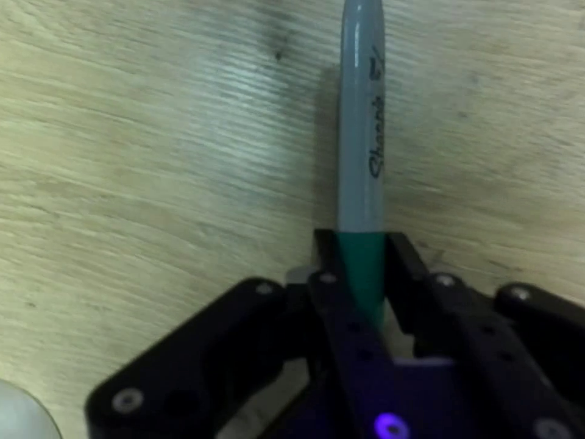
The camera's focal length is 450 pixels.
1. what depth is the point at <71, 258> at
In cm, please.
19.8 centimeters
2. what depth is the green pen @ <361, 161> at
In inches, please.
6.2 inches
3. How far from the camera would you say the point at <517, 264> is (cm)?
20.1 centimeters
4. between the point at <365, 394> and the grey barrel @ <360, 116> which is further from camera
The grey barrel @ <360, 116>
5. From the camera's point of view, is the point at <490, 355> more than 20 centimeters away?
No
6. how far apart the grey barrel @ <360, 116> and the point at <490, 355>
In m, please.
0.093 meters
